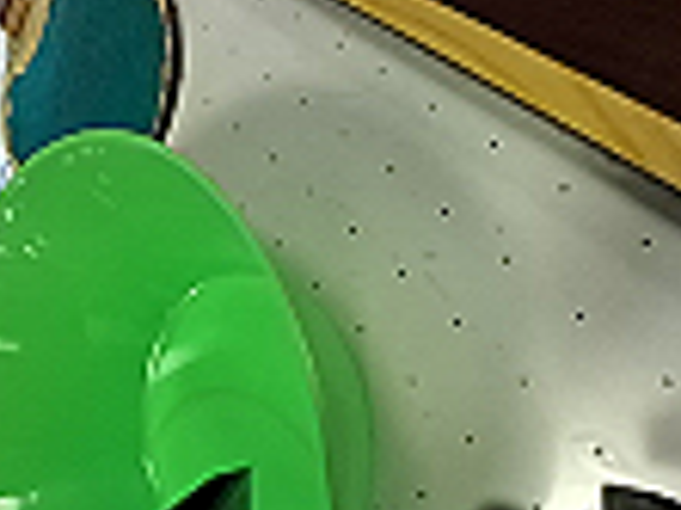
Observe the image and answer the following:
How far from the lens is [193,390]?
24.4cm

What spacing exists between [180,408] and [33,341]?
68 millimetres

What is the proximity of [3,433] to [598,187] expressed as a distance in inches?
9.81

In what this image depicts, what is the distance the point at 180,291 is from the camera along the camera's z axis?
24.5cm

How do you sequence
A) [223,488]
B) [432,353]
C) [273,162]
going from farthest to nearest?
[273,162] → [432,353] → [223,488]

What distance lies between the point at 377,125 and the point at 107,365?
6.41 inches

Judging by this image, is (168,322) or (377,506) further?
(168,322)

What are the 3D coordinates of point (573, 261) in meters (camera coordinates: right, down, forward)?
(0.064, 0.002, 0.153)

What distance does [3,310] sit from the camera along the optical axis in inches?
8.99

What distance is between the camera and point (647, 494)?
104 mm

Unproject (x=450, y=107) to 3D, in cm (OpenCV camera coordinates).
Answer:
(3.5, -4.7, 17.7)

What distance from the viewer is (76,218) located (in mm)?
209

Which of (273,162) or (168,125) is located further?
(168,125)

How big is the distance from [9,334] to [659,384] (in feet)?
0.78

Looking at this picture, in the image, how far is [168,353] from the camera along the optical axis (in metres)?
0.25

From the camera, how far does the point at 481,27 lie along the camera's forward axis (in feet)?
0.51

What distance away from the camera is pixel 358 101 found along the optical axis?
199 mm

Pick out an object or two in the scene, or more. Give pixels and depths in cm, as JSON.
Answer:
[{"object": "green bowl", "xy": [138, 347], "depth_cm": 25.5}]
